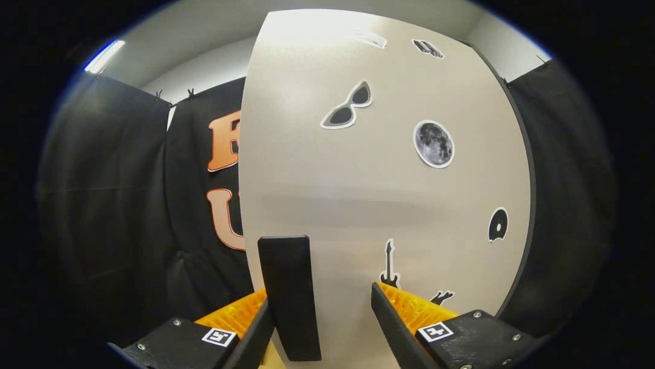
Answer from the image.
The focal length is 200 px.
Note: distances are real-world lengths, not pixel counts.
straight-line distance point (199, 157) to point (234, 97): 14.8 inches
camera-to-point (236, 239) distance: 28.7 inches
depth at point (199, 157): 31.4 inches
